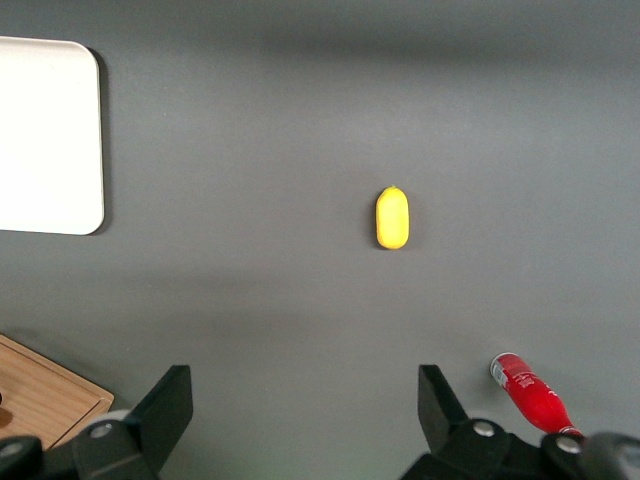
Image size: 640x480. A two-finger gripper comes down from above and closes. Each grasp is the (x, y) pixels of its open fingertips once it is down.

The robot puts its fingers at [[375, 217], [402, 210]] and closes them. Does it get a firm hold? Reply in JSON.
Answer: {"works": false, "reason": "too_narrow"}

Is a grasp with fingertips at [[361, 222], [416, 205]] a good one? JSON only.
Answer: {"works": true}

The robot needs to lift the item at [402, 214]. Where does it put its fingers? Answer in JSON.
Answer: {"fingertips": [[367, 218], [412, 215]]}

